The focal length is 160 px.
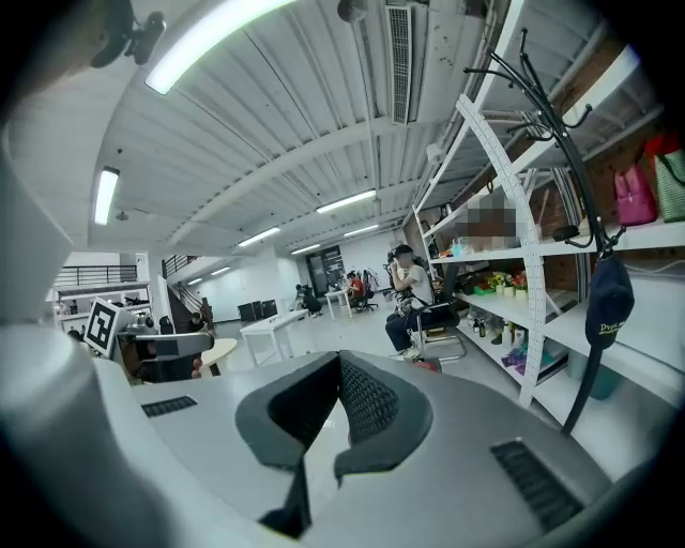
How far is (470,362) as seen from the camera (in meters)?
1.227

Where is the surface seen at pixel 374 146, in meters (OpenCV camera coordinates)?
(0.552, -1.903, 2.100)

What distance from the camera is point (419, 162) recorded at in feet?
8.866

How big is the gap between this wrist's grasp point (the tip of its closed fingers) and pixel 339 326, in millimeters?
3832

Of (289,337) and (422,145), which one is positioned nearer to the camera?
(422,145)

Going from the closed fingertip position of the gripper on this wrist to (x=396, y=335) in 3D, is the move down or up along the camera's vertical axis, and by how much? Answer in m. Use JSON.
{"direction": "down", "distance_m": 0.677}

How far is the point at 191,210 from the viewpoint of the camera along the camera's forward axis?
2.306 metres

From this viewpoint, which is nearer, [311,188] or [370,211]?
[311,188]

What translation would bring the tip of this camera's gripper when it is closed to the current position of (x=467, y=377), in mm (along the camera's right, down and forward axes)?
(1164, 910, 958)

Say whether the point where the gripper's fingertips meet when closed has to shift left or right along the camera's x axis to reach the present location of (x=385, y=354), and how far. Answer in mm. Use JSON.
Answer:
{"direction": "right", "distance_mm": 639}

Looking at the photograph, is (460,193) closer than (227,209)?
Yes

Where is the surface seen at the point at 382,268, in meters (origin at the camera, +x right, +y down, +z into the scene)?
(1.550, -0.069, 5.519)

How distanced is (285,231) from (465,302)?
4.552m

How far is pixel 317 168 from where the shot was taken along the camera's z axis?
96.15 inches

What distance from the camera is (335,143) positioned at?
1.755 meters

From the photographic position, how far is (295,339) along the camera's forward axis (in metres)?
3.472

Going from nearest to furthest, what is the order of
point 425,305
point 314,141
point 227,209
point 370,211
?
point 425,305
point 314,141
point 227,209
point 370,211

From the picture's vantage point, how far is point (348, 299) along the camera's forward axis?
4537 millimetres

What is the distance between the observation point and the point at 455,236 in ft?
8.111

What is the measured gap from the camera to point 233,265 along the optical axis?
17.986 feet

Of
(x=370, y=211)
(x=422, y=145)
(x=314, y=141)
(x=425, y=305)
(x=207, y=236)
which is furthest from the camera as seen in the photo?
(x=370, y=211)

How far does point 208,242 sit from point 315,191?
3323 millimetres

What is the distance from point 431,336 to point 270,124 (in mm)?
3397

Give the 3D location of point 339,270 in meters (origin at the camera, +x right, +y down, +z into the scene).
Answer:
(0.058, 0.006, 5.533)

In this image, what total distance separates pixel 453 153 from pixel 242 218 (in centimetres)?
392.4

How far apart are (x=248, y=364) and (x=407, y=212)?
6.214 metres

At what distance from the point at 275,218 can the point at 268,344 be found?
3097mm
